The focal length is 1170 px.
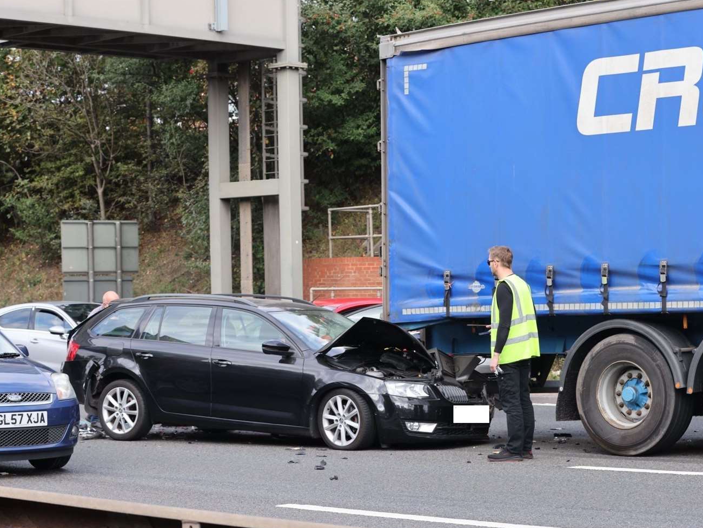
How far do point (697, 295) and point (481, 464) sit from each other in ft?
7.64

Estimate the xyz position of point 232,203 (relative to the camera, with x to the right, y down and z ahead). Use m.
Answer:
(-3.20, -1.62, 31.78)

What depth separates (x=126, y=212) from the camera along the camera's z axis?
38135mm

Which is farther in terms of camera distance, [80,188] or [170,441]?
[80,188]

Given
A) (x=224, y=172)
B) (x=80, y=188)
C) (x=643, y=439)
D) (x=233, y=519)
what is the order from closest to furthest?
(x=233, y=519) → (x=643, y=439) → (x=224, y=172) → (x=80, y=188)

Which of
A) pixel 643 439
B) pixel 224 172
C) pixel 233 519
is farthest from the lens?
pixel 224 172

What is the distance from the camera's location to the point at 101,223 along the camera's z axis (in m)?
20.8

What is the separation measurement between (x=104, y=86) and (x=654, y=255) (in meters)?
29.2

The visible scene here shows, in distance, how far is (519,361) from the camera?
33.7 ft

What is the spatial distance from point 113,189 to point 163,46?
1626 centimetres

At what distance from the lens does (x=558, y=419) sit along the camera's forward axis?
10.8m

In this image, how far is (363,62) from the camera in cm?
3231

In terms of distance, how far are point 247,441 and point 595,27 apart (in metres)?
5.53

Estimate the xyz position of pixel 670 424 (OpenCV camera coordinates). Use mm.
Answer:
(2707, 1357, 9880)

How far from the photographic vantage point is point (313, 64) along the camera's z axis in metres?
31.7

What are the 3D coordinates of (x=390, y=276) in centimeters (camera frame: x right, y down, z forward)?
(38, 12, 1167)

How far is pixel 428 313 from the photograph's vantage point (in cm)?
1134

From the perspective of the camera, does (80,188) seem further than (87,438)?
Yes

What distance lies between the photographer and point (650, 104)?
1001 cm

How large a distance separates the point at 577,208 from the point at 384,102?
8.24ft

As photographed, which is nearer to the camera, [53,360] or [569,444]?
[569,444]

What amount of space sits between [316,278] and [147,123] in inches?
471

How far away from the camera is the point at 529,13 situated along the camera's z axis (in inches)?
422
